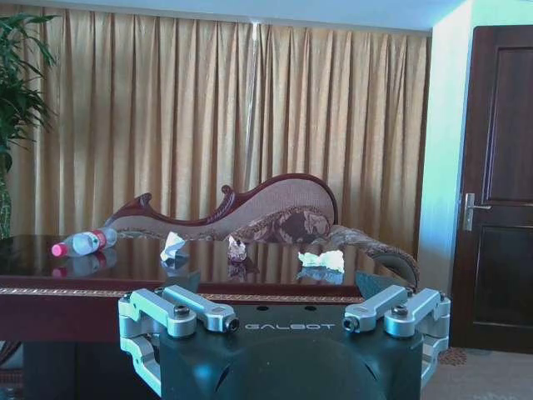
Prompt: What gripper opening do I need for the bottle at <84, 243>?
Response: About 0.061 meters.

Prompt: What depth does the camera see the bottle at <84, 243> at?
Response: The depth is 0.872 meters.

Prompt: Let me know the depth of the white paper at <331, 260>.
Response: The white paper at <331, 260> sits about 0.881 meters away.

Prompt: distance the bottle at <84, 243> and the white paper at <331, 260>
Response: roughly 0.668 meters

